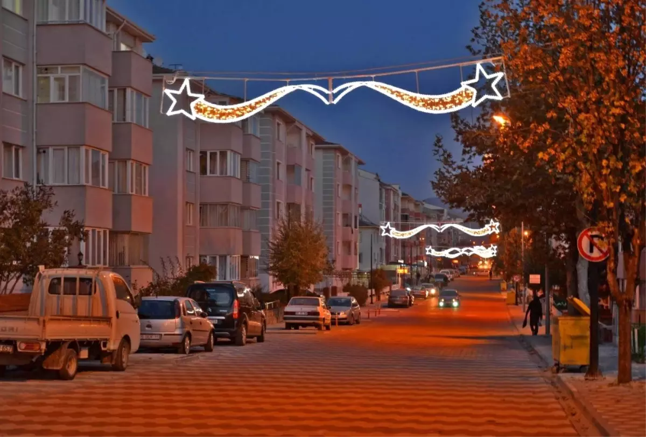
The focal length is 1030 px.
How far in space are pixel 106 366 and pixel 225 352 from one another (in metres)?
6.68

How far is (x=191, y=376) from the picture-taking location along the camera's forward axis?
20.8 m

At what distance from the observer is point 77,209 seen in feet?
121

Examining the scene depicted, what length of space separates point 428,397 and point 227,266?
3842 cm

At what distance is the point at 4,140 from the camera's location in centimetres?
3444

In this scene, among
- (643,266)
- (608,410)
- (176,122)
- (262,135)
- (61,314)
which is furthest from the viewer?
(262,135)

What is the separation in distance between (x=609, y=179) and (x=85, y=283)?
35.6ft

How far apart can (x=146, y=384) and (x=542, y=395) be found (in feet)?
23.6

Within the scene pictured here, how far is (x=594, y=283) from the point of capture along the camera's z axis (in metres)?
19.9

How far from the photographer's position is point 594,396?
55.7ft

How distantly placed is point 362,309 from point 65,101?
43.8 meters

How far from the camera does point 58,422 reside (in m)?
13.6

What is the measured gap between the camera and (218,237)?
179ft

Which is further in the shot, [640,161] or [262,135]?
[262,135]

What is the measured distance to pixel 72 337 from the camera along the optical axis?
19.3 metres

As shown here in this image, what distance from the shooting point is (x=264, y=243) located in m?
69.9

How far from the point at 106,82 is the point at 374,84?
61.2 feet

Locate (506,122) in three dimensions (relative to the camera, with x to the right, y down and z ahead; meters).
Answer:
(3.87, -2.03, 21.86)

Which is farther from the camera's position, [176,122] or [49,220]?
[176,122]

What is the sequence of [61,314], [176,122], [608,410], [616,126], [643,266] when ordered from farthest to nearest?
1. [176,122]
2. [643,266]
3. [61,314]
4. [616,126]
5. [608,410]

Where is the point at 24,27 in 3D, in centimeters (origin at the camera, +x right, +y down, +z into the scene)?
(-1039, -666, 3600)

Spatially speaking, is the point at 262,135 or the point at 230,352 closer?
the point at 230,352

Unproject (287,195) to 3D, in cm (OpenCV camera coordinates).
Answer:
(-254, -166, 7338)
